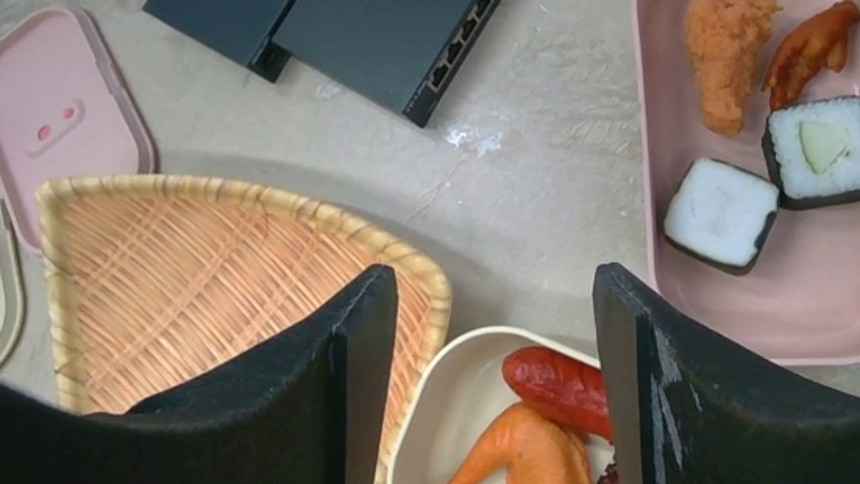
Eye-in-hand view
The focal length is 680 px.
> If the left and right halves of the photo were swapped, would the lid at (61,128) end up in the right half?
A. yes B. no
A
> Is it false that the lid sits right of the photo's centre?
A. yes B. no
A
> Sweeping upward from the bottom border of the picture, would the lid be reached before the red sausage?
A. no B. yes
A
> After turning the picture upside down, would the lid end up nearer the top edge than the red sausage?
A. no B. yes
A
